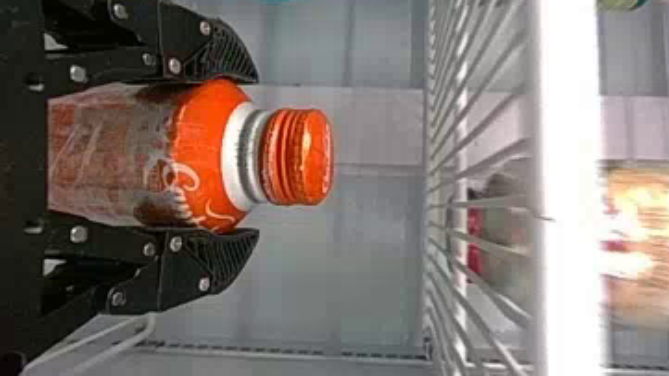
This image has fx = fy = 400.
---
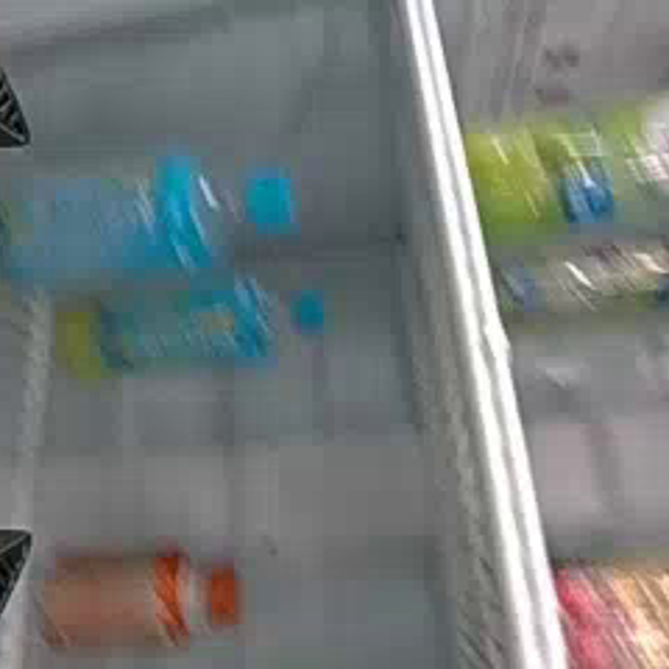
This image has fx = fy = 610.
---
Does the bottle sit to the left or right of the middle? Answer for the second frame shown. Left
